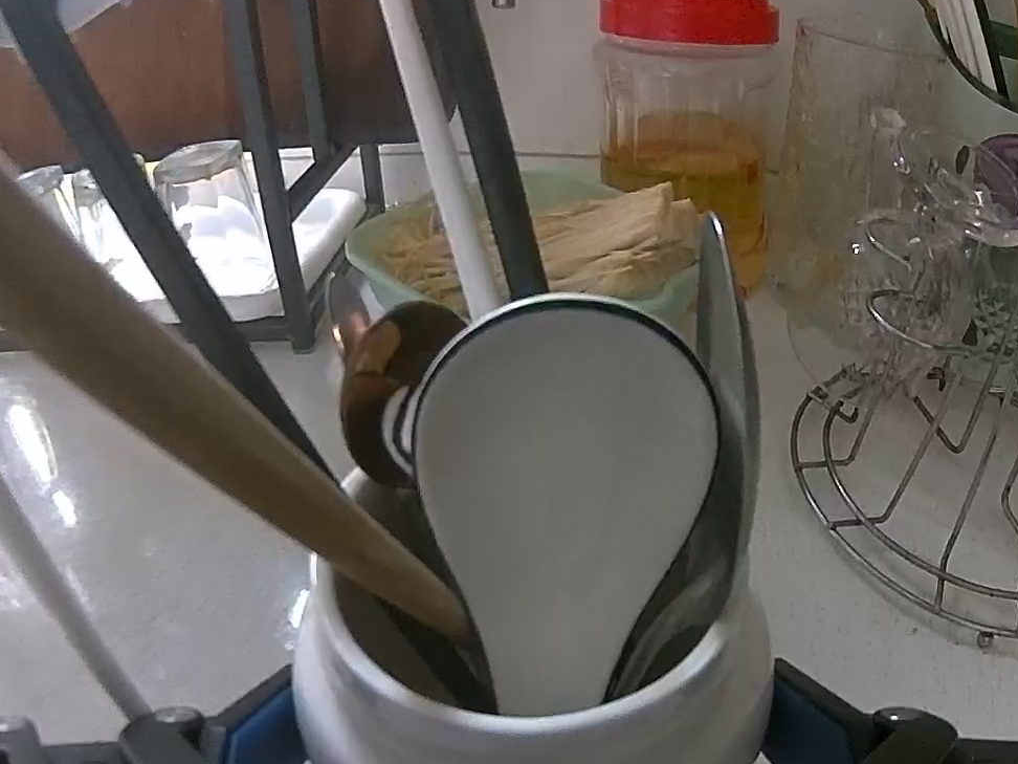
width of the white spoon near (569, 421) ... 3.8 cm
